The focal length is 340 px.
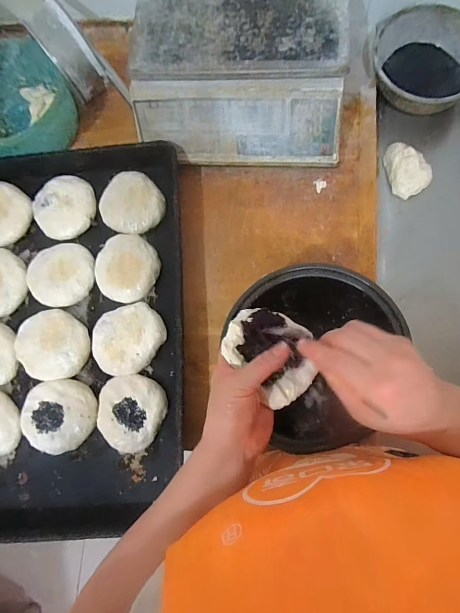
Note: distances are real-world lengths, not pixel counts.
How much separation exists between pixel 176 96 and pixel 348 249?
14.46 inches

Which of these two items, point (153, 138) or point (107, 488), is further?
point (153, 138)

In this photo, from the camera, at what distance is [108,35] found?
2.636 ft

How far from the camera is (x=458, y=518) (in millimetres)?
181

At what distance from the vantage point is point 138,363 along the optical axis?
21.69 inches

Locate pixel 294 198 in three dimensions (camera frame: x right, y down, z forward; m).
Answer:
(0.118, -0.185, 0.622)

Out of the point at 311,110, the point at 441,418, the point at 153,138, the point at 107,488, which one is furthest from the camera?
the point at 153,138

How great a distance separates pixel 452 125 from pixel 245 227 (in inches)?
18.77

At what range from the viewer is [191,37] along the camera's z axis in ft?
1.958

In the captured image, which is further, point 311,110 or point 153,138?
point 153,138

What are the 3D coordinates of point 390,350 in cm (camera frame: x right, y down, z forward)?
(13.1, 3.7, 26.4)

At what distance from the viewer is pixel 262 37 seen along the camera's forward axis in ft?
1.900

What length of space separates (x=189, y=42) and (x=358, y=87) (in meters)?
0.309

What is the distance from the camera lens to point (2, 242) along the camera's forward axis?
2.310 ft

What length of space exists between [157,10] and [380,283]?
571 mm

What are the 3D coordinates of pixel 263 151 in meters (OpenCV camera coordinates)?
(0.062, -0.254, 0.609)

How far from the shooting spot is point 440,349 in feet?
1.763

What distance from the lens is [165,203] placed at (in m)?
0.635

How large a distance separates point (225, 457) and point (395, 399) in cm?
16.1

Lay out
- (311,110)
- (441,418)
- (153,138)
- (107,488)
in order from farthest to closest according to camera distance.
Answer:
(153,138) → (311,110) → (107,488) → (441,418)

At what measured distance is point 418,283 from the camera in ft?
1.873

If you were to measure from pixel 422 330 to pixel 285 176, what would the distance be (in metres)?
0.361
